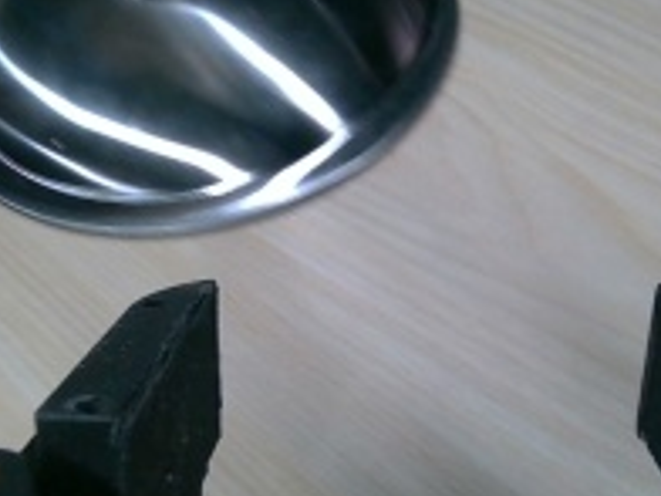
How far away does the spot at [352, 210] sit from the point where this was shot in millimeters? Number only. 172
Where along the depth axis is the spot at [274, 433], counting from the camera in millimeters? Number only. 144
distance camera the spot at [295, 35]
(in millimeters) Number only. 197
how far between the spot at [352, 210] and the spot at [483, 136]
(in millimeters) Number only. 38
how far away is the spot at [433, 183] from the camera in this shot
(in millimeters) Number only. 174
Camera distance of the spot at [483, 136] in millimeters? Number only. 180
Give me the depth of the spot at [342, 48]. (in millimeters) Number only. 195
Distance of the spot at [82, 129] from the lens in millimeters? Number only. 190
